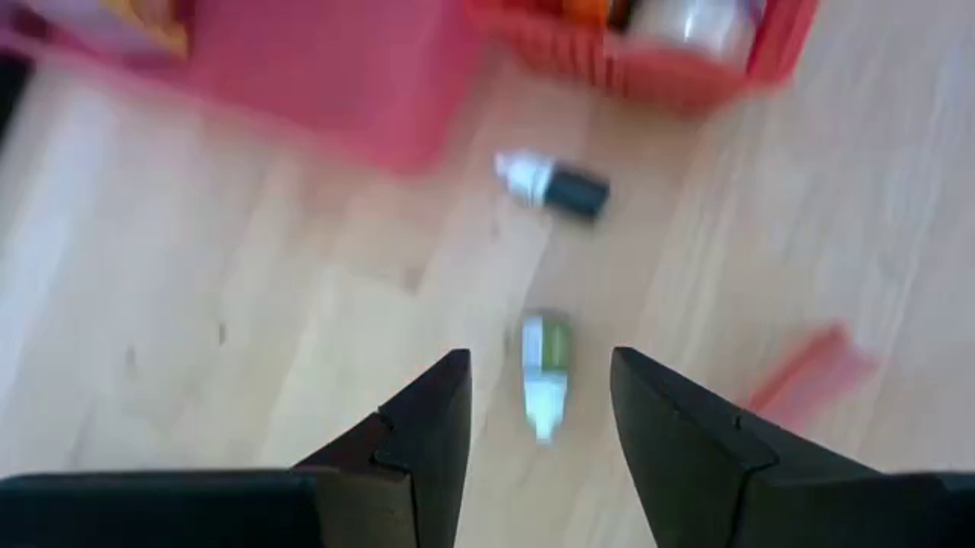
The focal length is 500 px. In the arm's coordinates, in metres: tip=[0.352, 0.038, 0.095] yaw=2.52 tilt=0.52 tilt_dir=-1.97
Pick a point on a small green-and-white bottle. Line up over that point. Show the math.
Small green-and-white bottle: pixel (544, 338)
Going straight down, the gripper lands at: (545, 362)
Offset right in the picture ≈ -0.001 m
Offset up in the picture ≈ 0.009 m
Picture right, in the arm's axes = (cos(yaw), sin(yaw)) = (cos(2.52), sin(2.52)) = (-0.813, 0.582)
Picture up, in the arm's axes = (-sin(yaw), cos(yaw)) = (-0.582, -0.813)
Move = offset right · picture right + offset up · picture up = -0.001 · (-0.813, 0.582) + 0.009 · (-0.582, -0.813) = (-0.004, -0.008) m
New position = tip + move = (0.352, 0.038) + (-0.004, -0.008) = (0.348, 0.030) m
Length of the move = √((-0.004)² + (-0.008)²) = 0.009 m
Lined up before the move (within 0.02 m)? 0.009 < 0.02, so yes
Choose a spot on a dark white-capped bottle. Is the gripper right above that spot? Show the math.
Dark white-capped bottle: pixel (556, 187)
Going straight down, the gripper lands at: (545, 362)
Offset right in the picture ≈ 0.006 m
Offset up in the picture ≈ 0.071 m
Picture right, in the arm's axes = (cos(yaw), sin(yaw)) = (cos(2.52), sin(2.52)) = (-0.813, 0.582)
Picture up, in the arm's axes = (-sin(yaw), cos(yaw)) = (-0.582, -0.813)
Move = offset right · picture right + offset up · picture up = 0.006 · (-0.813, 0.582) + 0.071 · (-0.582, -0.813) = (-0.046, -0.054) m
New position = tip + move = (0.352, 0.038) + (-0.046, -0.054) = (0.306, -0.016) m
Length of the move = √((-0.046)² + (-0.054)²) = 0.071 m
Lined up (within 0.02 m)? 0.071 ≥ 0.02, so no
